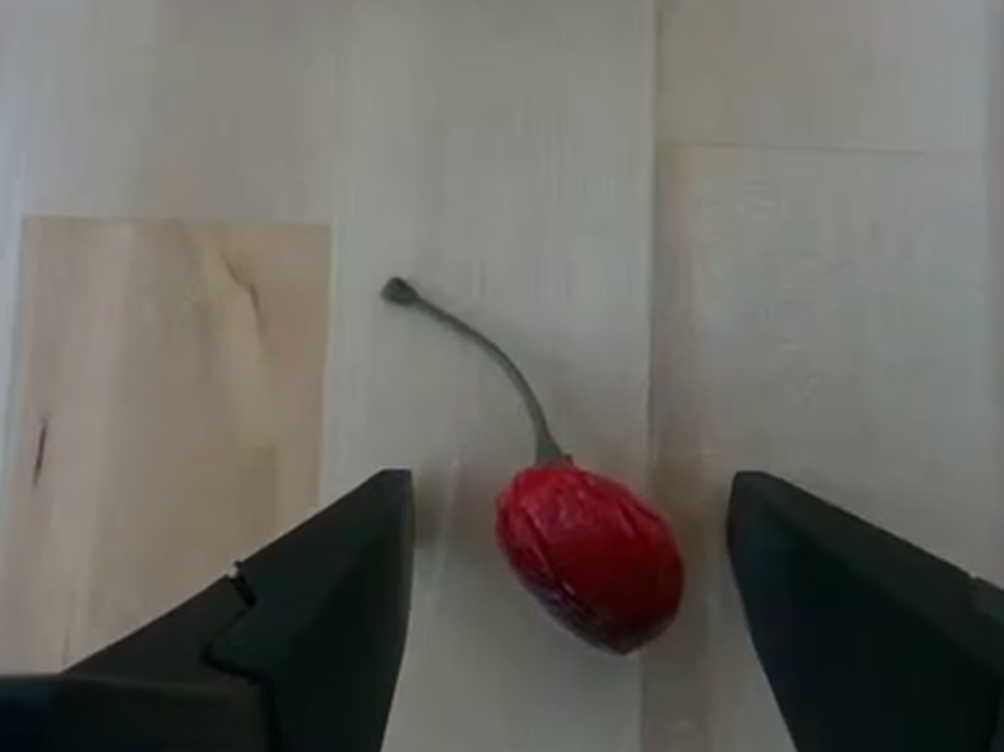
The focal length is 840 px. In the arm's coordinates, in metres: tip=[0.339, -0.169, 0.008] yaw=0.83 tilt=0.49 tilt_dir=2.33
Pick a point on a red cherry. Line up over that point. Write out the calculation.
Red cherry: at (588, 557)
Going straight down, the gripper lands at: (576, 506)
Error right in the image ≈ 0.000 m
Error up in the image ≈ -0.006 m
Image right, in the arm's axes = (cos(yaw), sin(yaw)) = (cos(0.83), sin(0.83)) = (0.675, 0.738)
Image up, in the arm's axes = (-sin(yaw), cos(yaw)) = (-0.738, 0.675)
Move = error right × image right + error up × image up = 0.000 × (0.675, 0.738) + (-0.006) × (-0.738, 0.675) = (0.004, -0.004) m
New position = tip + move = (0.339, -0.169) + (0.004, -0.004) = (0.343, -0.173) m
Length of the move = √(0.004² + (-0.004)²) = 0.006 m
Lined up to begin with (within 0.02 m)? 0.006 < 0.02, so yes
